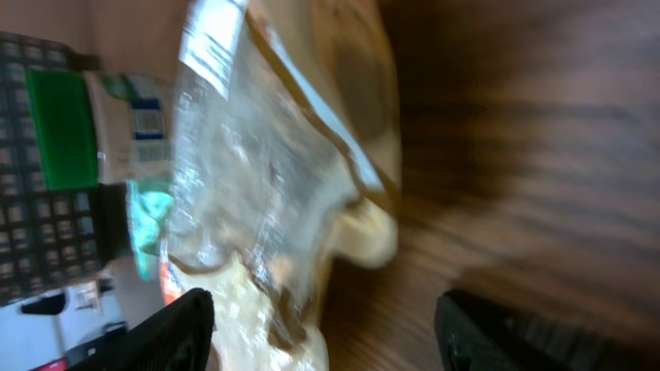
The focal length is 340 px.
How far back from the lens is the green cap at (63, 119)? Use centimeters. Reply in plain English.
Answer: In camera coordinates, the green cap at (63, 119) has a depth of 16.1cm.
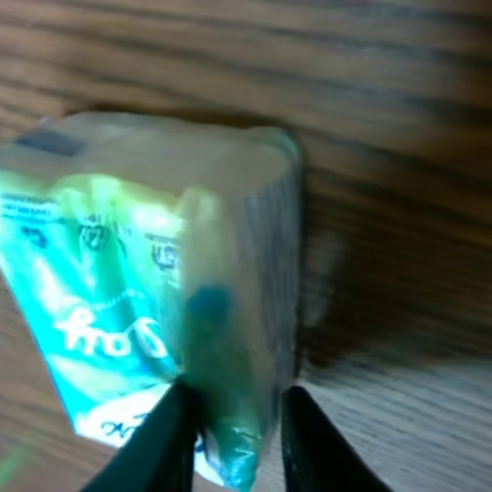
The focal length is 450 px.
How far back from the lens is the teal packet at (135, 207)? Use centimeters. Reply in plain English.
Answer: In camera coordinates, the teal packet at (135, 207) has a depth of 6.0cm.
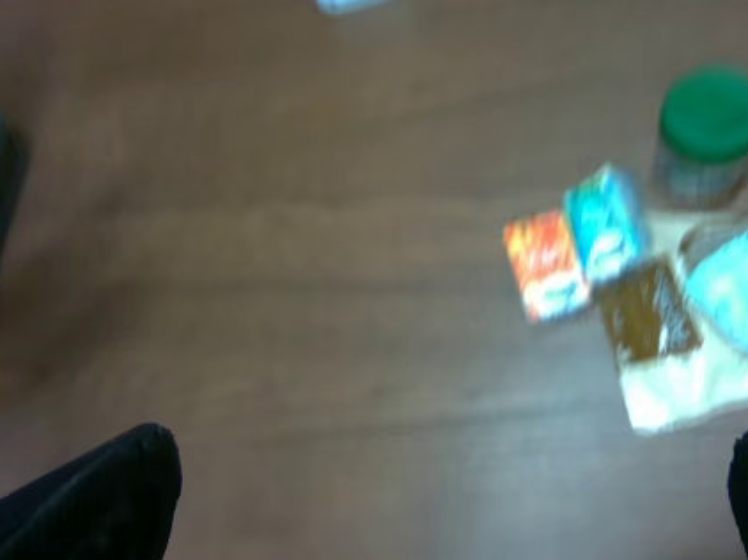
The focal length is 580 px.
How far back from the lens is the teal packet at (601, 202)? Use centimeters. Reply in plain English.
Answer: In camera coordinates, the teal packet at (601, 202) has a depth of 42.0cm.
